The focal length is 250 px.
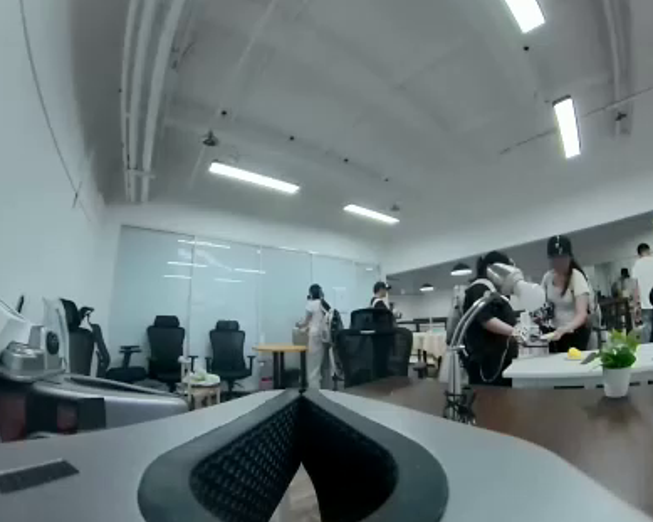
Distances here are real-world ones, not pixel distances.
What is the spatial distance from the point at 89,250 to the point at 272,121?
2.803m

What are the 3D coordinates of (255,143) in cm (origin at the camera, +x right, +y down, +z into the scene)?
(-92.7, -157.4, 312.2)

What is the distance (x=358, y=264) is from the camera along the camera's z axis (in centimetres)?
504.9

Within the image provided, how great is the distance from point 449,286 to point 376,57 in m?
5.041

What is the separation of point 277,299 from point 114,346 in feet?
7.819

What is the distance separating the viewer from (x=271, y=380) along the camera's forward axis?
11.328ft

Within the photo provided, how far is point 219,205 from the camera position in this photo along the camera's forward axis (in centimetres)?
366.7

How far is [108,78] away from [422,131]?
3810mm

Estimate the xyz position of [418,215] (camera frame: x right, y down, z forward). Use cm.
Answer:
(195.6, -95.7, 518.3)

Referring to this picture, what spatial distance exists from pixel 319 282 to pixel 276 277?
2.713 feet

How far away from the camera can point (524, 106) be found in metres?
2.545

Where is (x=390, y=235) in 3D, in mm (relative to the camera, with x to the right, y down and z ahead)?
(1444, -569, 5648)

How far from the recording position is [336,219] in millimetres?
4966

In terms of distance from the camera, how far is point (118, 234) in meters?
2.744

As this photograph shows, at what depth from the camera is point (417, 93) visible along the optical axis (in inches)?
103.07

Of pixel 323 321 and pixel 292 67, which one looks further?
pixel 323 321

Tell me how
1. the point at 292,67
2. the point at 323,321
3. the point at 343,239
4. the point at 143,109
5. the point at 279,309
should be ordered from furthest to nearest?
1. the point at 343,239
2. the point at 279,309
3. the point at 323,321
4. the point at 292,67
5. the point at 143,109

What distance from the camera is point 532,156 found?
3.413 metres

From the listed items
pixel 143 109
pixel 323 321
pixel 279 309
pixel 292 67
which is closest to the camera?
pixel 143 109

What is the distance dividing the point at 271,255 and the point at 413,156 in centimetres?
280.7

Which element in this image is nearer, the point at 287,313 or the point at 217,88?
the point at 217,88

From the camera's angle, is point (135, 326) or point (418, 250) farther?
point (418, 250)

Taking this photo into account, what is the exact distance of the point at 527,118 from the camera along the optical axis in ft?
8.916
